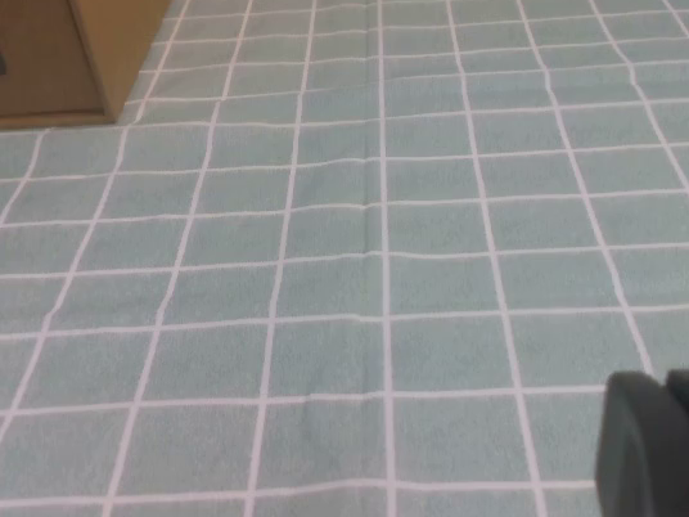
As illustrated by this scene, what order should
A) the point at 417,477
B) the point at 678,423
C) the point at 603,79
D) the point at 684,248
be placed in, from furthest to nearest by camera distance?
the point at 603,79 > the point at 684,248 > the point at 417,477 > the point at 678,423

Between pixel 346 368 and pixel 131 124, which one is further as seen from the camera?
pixel 131 124

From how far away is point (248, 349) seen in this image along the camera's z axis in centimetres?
31.0

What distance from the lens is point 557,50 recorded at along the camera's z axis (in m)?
0.481

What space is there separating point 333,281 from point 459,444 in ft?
0.327

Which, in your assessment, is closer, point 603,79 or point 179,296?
point 179,296

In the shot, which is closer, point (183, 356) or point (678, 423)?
point (678, 423)

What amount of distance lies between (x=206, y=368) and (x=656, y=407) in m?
0.227

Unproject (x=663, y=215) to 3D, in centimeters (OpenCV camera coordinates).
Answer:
(14.5, -2.0, 35.3)

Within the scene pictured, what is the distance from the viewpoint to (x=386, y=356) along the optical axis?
30.1cm

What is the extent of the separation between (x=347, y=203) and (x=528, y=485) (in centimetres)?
17.3

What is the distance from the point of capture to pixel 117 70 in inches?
18.30

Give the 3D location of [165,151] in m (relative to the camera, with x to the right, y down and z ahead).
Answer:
(-0.098, -0.059, 0.430)

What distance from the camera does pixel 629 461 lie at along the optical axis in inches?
3.40

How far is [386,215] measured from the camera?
1.213 feet

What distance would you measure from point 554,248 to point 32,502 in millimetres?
229

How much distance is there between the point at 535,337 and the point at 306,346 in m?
0.090

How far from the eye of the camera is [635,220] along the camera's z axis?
1.153 feet

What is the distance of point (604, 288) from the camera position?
32.0cm

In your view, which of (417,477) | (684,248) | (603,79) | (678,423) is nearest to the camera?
(678,423)

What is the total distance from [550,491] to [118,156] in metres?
0.292

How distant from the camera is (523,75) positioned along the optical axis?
46.2 cm

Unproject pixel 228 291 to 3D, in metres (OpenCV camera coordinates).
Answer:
(-0.051, 0.014, 0.338)
